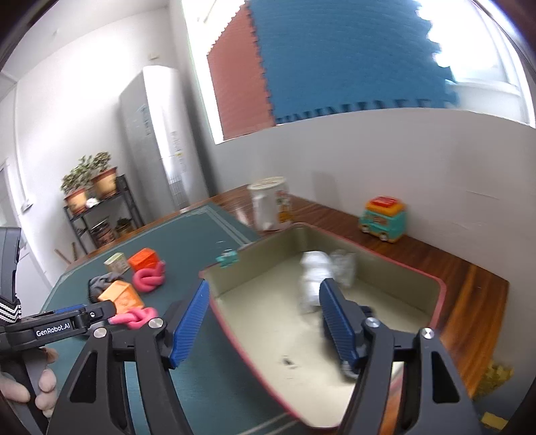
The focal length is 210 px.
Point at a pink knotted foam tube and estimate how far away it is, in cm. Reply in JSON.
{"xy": [146, 280], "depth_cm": 33.7}
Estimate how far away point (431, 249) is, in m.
0.260
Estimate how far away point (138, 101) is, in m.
1.070
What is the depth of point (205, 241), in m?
0.489
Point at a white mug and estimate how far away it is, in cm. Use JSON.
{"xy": [272, 212], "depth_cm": 43.6}
